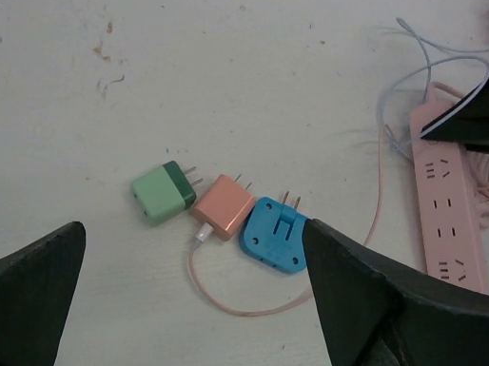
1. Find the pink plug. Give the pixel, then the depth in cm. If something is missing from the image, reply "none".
(224, 207), 31.9 cm
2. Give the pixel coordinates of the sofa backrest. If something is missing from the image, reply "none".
none
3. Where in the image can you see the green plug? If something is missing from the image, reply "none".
(162, 195)
